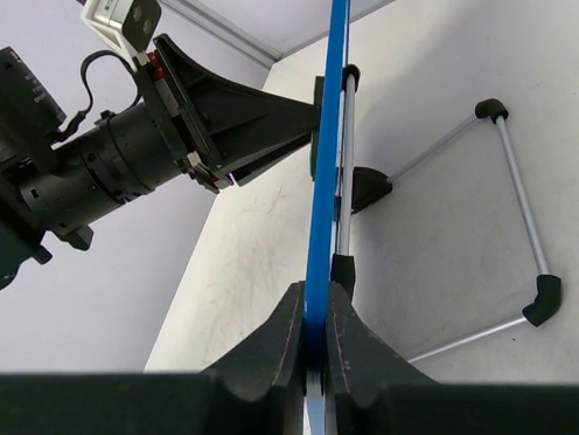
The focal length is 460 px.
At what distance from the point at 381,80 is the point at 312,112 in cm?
16.7

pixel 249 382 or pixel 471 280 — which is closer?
pixel 249 382

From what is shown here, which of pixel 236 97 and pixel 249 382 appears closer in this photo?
pixel 249 382

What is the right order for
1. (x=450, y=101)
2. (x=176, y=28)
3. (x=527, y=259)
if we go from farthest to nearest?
(x=176, y=28)
(x=450, y=101)
(x=527, y=259)

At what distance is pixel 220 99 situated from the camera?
316mm

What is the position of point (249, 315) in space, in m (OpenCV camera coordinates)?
(-0.044, 0.108, 0.500)

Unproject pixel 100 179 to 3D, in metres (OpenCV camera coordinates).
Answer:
(-0.128, -0.025, 0.318)

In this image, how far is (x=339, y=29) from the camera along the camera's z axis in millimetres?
161

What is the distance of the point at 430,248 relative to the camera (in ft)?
0.979

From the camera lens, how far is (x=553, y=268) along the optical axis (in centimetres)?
21.7

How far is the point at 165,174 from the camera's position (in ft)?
1.085

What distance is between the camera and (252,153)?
31.2cm

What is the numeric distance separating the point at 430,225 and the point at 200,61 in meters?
0.621

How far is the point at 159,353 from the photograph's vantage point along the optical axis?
2.411ft

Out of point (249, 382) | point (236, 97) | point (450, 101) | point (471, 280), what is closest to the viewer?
point (249, 382)

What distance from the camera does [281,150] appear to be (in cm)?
34.7

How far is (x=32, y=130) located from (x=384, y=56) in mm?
330

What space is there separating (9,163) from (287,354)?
288 millimetres

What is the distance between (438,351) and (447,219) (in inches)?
3.45

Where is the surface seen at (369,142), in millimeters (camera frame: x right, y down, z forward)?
(75, -70, 424)

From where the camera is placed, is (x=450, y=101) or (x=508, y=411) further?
(x=450, y=101)

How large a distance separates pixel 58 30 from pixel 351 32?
45.2 centimetres

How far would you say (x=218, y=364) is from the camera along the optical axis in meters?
0.083
